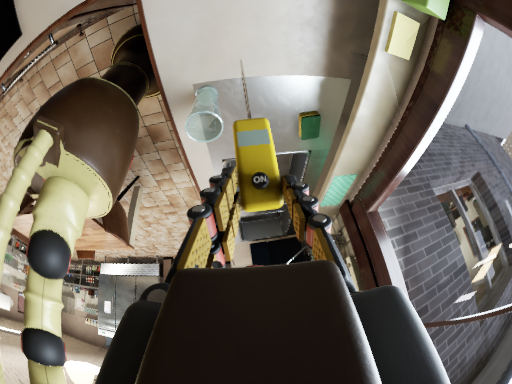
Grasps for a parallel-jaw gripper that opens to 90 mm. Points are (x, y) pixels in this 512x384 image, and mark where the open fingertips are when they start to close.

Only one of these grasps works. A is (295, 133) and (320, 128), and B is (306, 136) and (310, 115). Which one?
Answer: A

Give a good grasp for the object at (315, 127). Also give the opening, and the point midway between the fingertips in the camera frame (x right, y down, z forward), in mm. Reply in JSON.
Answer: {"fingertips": [[295, 119], [321, 114]], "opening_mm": 90, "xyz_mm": [167, -239, 569]}

